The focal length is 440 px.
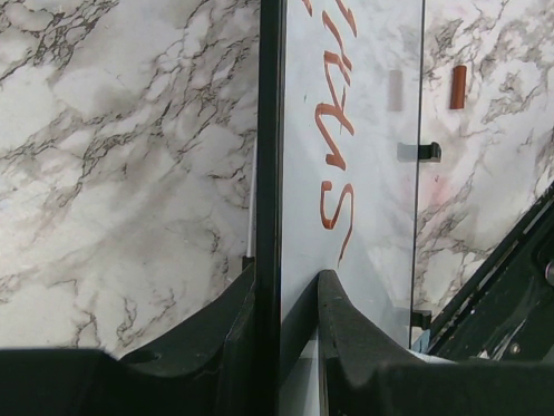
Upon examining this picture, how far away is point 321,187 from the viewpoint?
14.3 centimetres

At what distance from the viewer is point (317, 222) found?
0.460 ft

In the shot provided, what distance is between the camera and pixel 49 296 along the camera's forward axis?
0.983 feet

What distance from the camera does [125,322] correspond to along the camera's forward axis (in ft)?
1.038

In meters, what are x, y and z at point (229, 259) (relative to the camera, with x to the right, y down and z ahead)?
(-0.037, 0.040, 0.339)

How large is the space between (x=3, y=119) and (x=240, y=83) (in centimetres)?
15.8

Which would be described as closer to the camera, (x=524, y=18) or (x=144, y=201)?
(x=144, y=201)

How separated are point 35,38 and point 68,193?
0.330 ft

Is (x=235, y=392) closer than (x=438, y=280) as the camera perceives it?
Yes

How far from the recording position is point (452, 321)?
16.85 inches

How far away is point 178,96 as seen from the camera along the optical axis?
0.323 m

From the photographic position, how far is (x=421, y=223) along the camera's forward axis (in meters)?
0.407

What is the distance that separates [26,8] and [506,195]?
0.443 metres

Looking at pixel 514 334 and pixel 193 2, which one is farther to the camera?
pixel 514 334

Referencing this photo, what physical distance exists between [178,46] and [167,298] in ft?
0.601

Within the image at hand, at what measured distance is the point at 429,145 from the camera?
38.4 centimetres

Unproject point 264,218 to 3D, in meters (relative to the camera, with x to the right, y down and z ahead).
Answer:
(-0.003, 0.003, 0.112)

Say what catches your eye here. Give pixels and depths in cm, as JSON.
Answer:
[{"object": "small red cap", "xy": [458, 86], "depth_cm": 40.9}]
